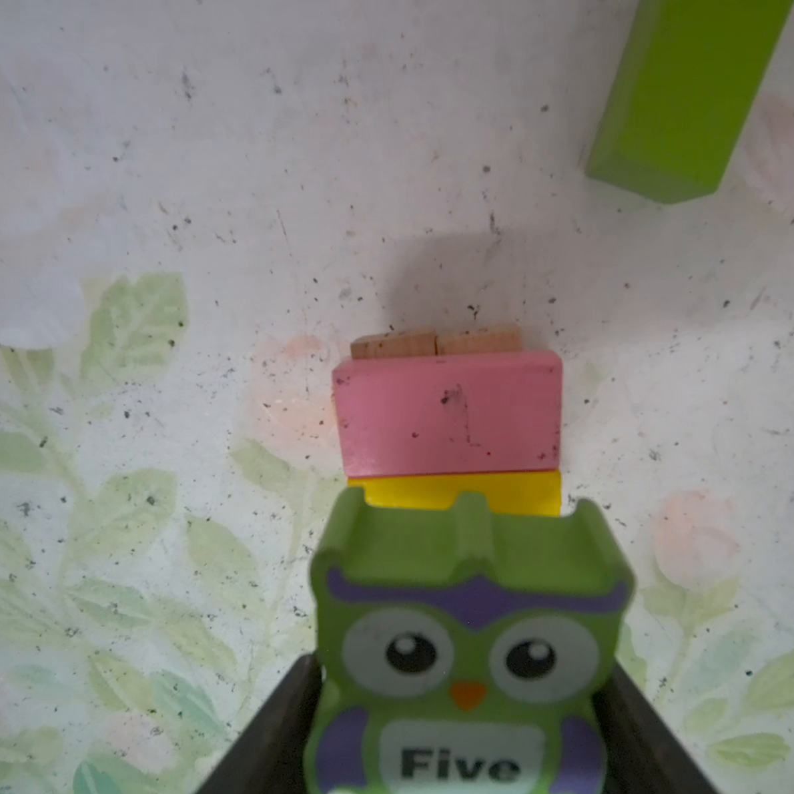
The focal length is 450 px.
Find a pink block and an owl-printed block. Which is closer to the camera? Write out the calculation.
Pink block: pixel (430, 415), depth ≈ 11.8 cm
Owl-printed block: pixel (470, 604), depth ≈ 6.7 cm
Depths: 6.7 < 11.8
Closer to the camera: owl-printed block
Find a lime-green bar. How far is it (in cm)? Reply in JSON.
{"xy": [697, 54], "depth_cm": 10.6}
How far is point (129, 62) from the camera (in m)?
0.133
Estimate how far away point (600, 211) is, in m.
0.144
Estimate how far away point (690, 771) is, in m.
0.063
